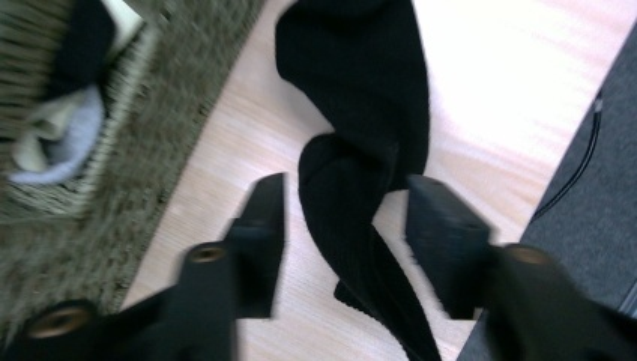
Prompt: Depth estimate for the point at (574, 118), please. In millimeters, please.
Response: 169

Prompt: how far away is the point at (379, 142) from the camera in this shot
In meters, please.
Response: 0.172

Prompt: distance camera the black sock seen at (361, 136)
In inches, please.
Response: 6.9

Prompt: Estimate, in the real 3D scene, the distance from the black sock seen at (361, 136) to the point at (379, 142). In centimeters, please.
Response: 1.0

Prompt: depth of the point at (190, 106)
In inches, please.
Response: 6.5

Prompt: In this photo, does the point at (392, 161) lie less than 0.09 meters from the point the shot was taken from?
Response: No

